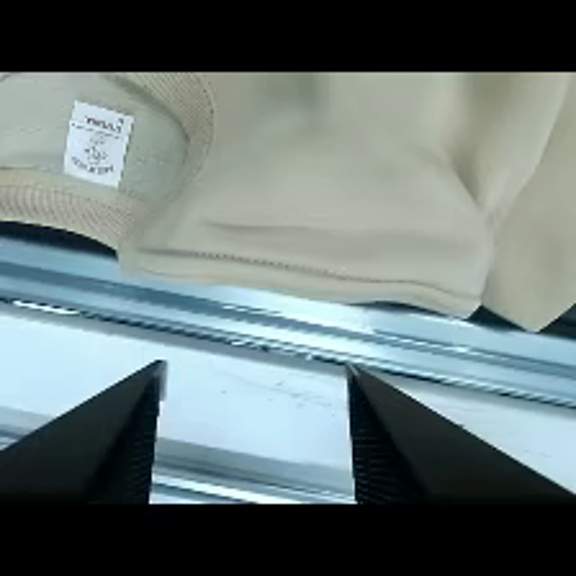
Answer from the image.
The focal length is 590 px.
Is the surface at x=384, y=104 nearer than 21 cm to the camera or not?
no
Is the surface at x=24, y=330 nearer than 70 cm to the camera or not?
yes
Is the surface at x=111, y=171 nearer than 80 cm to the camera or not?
yes
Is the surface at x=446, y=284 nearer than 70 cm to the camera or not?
yes
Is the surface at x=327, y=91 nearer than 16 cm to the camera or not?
no
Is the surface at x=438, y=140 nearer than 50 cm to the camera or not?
yes
